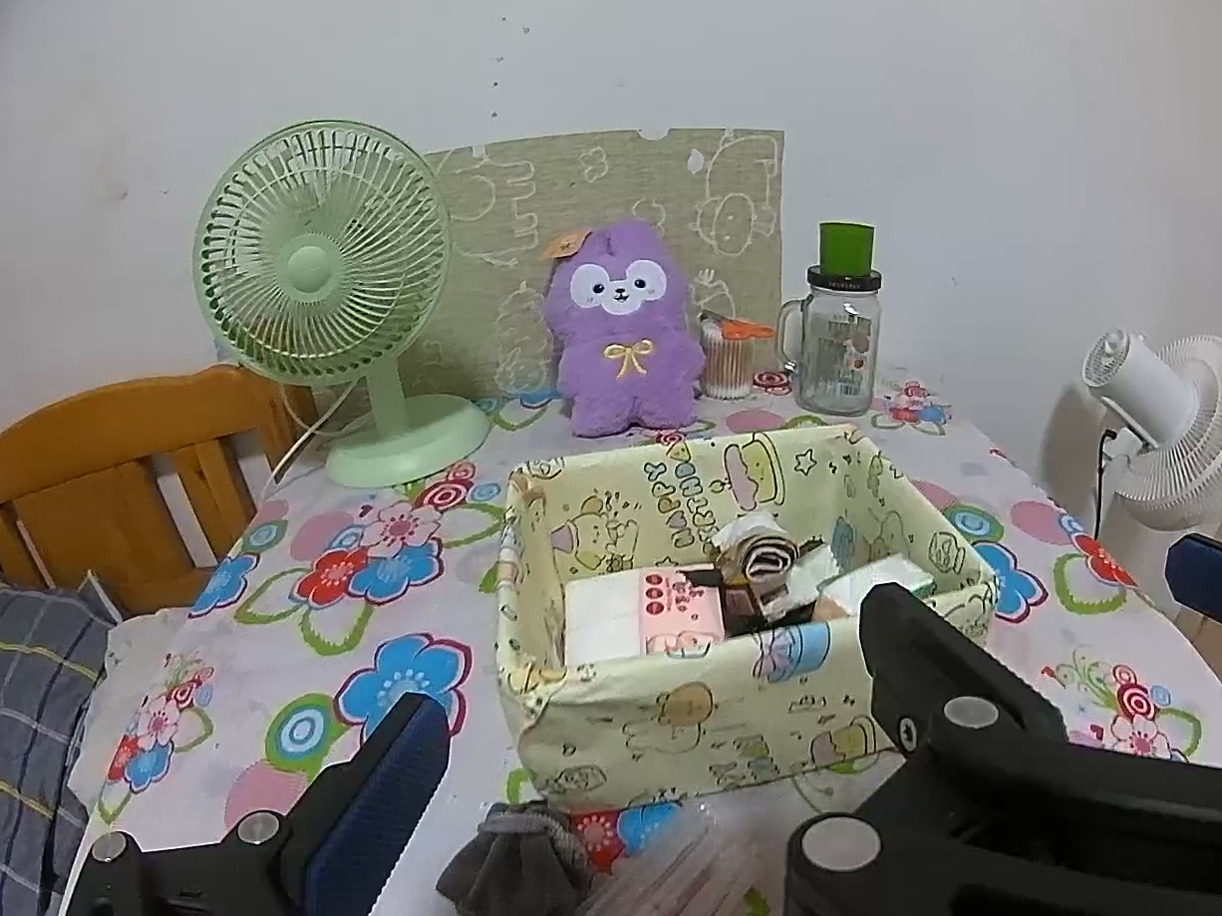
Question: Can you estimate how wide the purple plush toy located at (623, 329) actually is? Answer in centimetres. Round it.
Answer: about 14 centimetres

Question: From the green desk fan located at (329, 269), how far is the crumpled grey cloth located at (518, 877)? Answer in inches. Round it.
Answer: about 16 inches

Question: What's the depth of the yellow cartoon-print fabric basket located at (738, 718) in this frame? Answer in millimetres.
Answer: about 217 millimetres

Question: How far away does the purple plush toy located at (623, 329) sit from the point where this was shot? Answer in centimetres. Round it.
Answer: about 53 centimetres

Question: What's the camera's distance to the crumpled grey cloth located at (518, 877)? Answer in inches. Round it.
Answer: about 8 inches

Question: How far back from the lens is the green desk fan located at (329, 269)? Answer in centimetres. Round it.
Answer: about 35 centimetres

